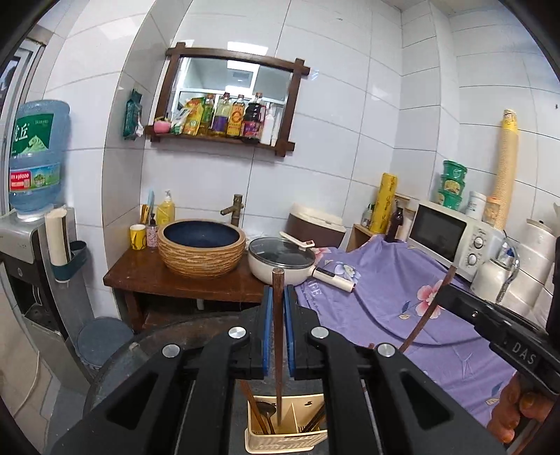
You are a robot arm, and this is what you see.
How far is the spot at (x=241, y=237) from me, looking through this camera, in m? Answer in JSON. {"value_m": 0.924}
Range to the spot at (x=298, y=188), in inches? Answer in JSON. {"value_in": 46.9}
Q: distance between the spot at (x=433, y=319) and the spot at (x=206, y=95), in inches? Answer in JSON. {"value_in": 57.5}
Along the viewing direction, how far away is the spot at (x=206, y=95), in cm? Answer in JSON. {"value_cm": 89.0}
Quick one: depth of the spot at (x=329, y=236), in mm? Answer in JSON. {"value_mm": 1051}
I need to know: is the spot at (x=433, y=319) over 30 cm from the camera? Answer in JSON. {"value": true}
